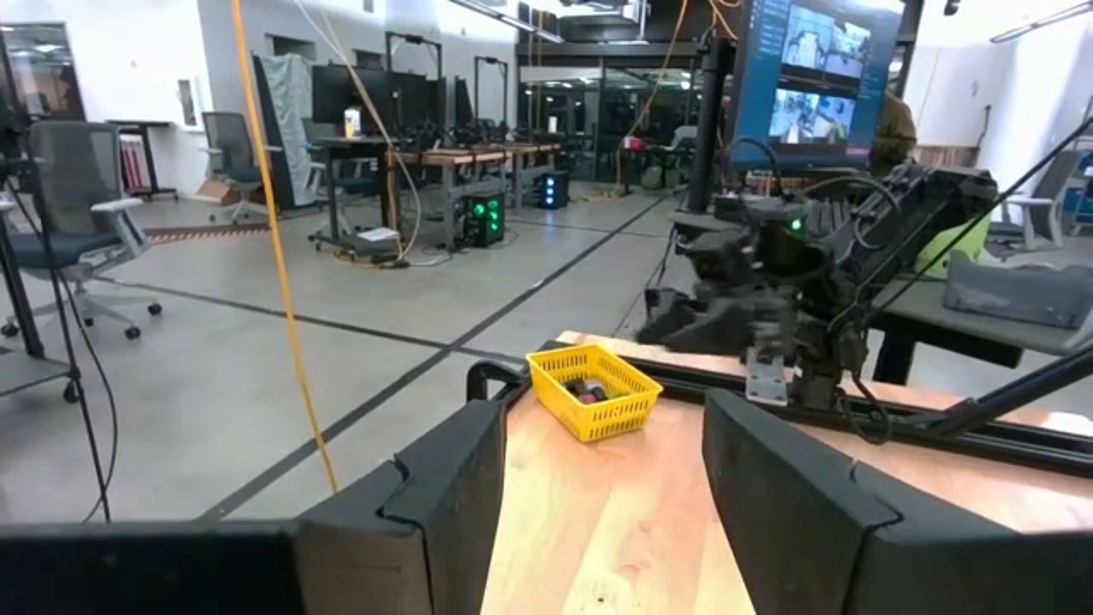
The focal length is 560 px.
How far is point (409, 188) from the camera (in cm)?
504.1
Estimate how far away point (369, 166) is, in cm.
490.9
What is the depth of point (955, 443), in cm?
63.7
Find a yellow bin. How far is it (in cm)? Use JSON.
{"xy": [612, 417], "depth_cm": 63.0}
